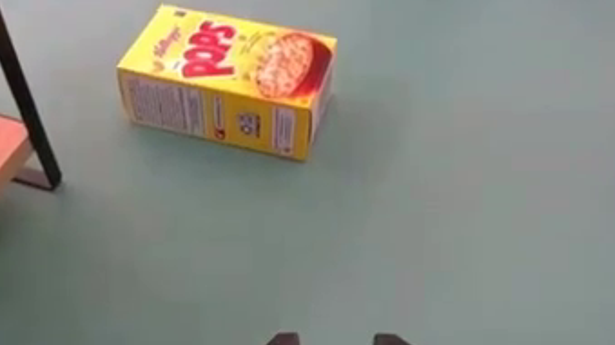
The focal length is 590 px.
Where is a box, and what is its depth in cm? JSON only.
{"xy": [225, 77], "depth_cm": 34.5}
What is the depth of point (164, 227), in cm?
33.5
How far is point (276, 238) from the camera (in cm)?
33.3
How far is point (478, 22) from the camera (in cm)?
46.0
